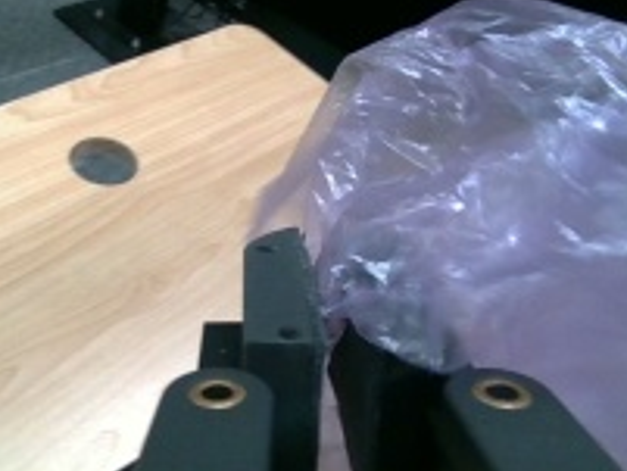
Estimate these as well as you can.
<question>Of the two, the surface at (113, 322) and the surface at (251, 397), which is closest to the camera?</question>
<answer>The surface at (251, 397).</answer>
<question>Of the two, the surface at (173, 335) and the surface at (7, 407), which is closest to the camera?</question>
<answer>The surface at (7, 407).</answer>
<question>Of the two, the surface at (126, 347) and the surface at (120, 88), which is closest to the camera?</question>
<answer>The surface at (126, 347).</answer>
<question>the camera and the surface at (207, 226) more than 26 inches apart? Reply YES or NO.</question>
<answer>NO.</answer>
<question>Distance, the surface at (7, 407) to the surface at (207, 226) in inches?</question>
<answer>Approx. 7.3 inches.</answer>
<question>Compute the norm of the vector from the surface at (173, 335) to the surface at (251, 397). (Unit: inches)</question>
<answer>Approx. 13.7 inches.</answer>
<question>how far away is the surface at (126, 347) from the surface at (120, 88)
(Unit: inches)</question>
<answer>Approx. 9.6 inches.</answer>
